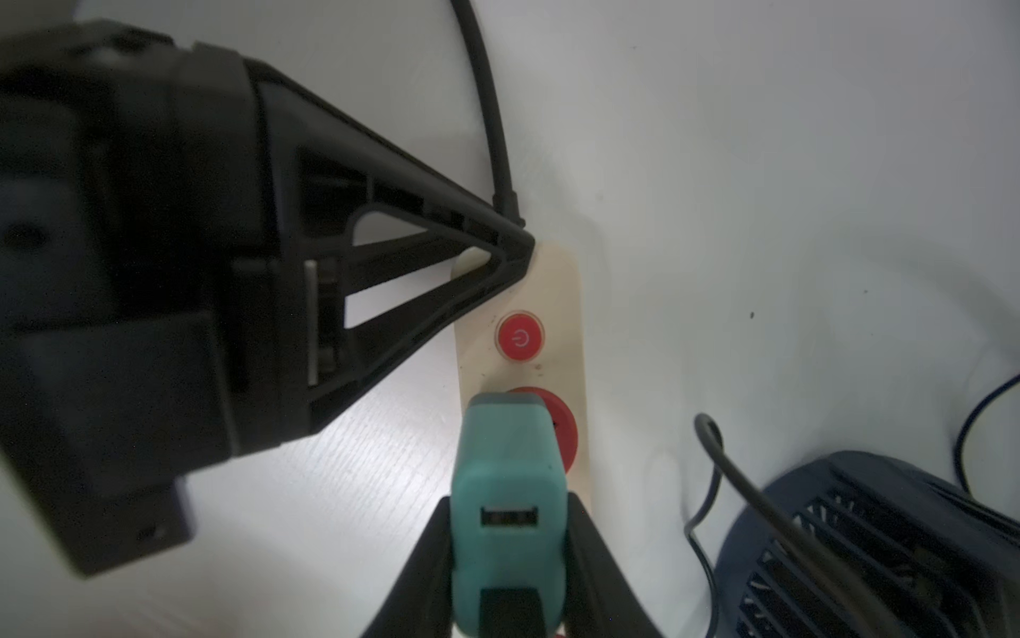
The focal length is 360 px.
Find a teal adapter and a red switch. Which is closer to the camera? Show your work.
Teal adapter: pixel (508, 495), depth: about 7.4 cm
Red switch: pixel (518, 335), depth: about 12.4 cm
Depths: 7.4 < 12.4
Closer to the camera: teal adapter
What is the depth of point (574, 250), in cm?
15.2
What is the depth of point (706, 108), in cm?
15.2
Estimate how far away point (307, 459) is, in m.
0.152
